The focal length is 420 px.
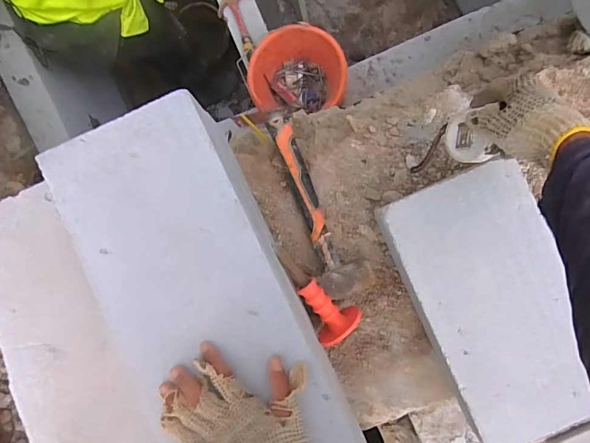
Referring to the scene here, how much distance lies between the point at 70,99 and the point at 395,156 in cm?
125.0

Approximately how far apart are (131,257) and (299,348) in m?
0.226

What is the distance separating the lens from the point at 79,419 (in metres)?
0.616

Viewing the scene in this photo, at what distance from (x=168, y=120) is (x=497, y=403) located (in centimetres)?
56.2

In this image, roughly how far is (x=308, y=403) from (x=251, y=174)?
39.3 centimetres

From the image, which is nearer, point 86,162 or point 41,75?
point 86,162

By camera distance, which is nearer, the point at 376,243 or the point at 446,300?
the point at 446,300

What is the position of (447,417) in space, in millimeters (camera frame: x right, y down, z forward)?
(292, 374, 799)

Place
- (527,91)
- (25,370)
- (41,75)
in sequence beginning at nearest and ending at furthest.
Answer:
(527,91)
(25,370)
(41,75)

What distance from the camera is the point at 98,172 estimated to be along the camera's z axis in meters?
0.513

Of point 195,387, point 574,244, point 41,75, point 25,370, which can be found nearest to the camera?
point 574,244

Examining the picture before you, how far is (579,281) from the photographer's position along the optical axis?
0.331 metres

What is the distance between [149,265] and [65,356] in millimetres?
231

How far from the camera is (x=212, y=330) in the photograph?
498 millimetres

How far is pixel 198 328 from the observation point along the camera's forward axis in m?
0.502

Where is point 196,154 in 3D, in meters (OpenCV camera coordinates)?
(-0.116, -0.079, 0.508)

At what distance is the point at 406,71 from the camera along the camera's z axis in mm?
1232

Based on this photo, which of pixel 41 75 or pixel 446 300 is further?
pixel 41 75

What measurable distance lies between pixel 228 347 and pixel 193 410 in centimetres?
7.3

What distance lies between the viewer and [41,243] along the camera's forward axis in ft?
2.056

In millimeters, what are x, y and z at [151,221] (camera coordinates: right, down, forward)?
(-170, 0, 511)

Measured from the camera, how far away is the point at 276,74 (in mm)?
1228

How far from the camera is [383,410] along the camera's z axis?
2.225 ft
